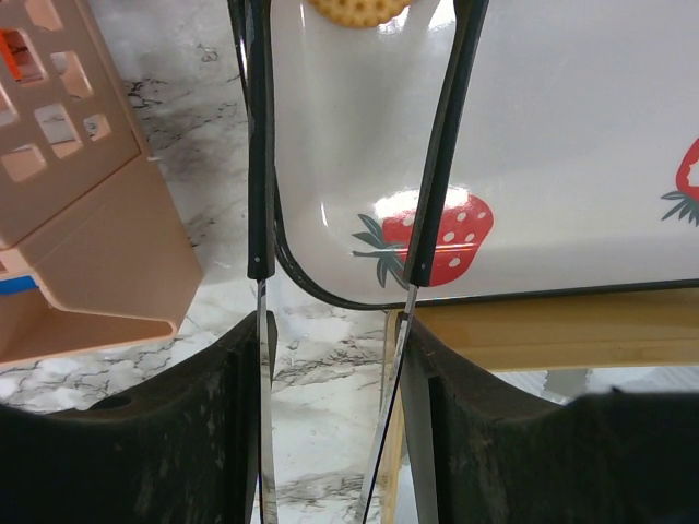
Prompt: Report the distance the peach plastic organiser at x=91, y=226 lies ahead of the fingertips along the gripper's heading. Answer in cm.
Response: 1.3cm

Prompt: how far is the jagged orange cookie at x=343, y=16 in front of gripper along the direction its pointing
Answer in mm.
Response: 80mm

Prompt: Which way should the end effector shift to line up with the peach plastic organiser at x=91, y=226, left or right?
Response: left

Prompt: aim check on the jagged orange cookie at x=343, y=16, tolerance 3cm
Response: no

